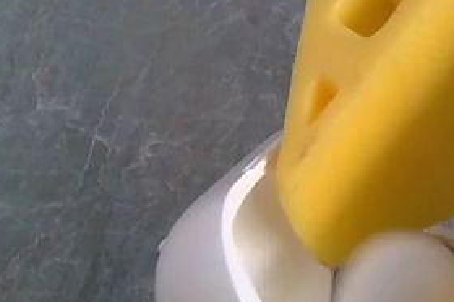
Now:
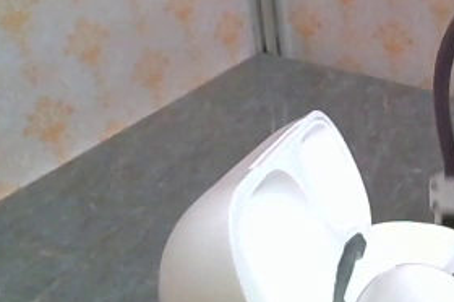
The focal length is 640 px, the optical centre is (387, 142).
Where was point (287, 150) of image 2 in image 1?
moved
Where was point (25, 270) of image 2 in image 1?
out of view
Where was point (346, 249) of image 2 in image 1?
moved
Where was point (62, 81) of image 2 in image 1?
out of view
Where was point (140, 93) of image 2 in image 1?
out of view
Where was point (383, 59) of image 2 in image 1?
out of view
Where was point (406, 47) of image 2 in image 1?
out of view
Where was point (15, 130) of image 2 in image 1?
out of view
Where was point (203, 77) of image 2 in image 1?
out of view
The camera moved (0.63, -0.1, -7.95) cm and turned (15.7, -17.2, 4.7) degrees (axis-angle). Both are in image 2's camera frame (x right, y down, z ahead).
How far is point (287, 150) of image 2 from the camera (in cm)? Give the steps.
Match in image 1: it moved, so can't triangulate
Depth ≈ 8.4 cm
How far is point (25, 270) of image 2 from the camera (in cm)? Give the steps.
Match in image 1: out of view, so can't triangulate
Depth ≈ 52.3 cm
